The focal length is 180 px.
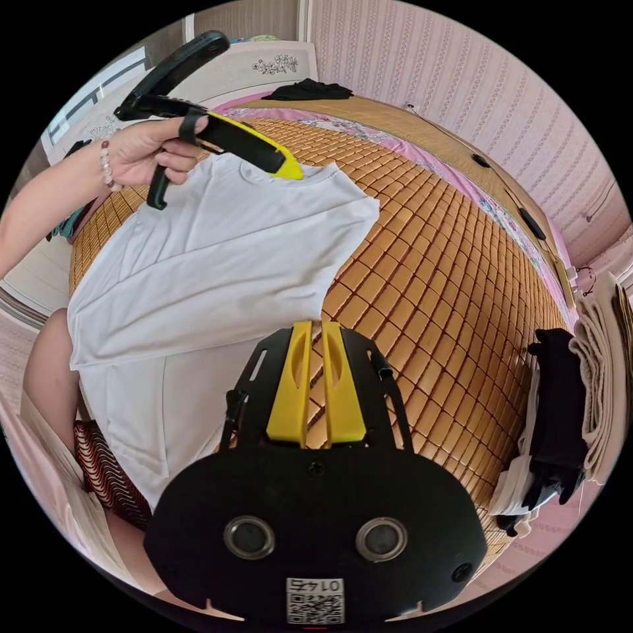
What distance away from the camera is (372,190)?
0.900 feet

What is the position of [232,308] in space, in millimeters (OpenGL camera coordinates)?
(-98, 17, -199)

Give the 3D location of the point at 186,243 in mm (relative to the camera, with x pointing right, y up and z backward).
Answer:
(-201, 120, -225)

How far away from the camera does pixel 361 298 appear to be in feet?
0.694

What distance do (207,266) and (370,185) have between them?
0.308 meters

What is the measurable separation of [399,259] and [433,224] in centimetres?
12.5

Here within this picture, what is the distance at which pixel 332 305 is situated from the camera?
0.681 ft

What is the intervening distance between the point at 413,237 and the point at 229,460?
319mm

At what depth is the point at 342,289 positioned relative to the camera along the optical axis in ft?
0.701

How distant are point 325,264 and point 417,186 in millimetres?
303

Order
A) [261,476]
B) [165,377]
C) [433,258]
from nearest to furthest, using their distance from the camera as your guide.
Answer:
[261,476], [165,377], [433,258]

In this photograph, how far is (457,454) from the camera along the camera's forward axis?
161 mm

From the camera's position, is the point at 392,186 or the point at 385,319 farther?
the point at 392,186

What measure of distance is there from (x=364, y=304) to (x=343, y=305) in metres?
0.024

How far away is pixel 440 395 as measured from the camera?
0.184 metres

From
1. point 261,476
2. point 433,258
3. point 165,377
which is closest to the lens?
point 261,476

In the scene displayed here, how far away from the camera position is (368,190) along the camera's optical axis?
0.273m

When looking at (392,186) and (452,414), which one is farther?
(392,186)

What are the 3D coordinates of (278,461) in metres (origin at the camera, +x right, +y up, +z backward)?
(-0.012, -0.041, -0.045)

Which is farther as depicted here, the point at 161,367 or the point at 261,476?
the point at 161,367

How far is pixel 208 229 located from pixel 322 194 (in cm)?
18.7

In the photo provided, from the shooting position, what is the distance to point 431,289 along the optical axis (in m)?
0.224

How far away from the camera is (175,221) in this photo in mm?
238
